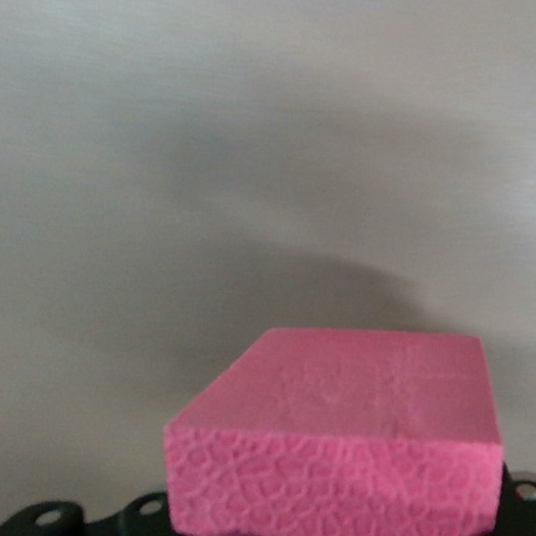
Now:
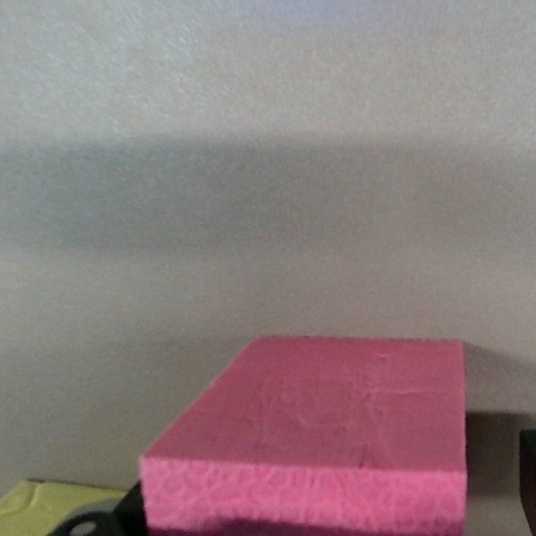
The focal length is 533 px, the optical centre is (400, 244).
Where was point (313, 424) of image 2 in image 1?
moved
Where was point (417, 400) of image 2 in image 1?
moved
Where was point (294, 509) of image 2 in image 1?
moved
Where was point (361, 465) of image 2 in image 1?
moved
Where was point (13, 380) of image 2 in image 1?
out of view
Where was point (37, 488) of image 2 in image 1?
out of view
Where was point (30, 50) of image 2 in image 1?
out of view
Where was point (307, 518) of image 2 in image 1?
moved
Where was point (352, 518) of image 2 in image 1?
moved
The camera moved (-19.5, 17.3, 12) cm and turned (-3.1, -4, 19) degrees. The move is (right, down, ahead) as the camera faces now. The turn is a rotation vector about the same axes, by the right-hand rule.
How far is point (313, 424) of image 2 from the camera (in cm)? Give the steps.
Same point in image 1: it moved, so can't triangulate
Depth ≈ 11.0 cm
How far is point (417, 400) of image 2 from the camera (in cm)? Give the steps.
Same point in image 1: it moved, so can't triangulate
Depth ≈ 11.8 cm
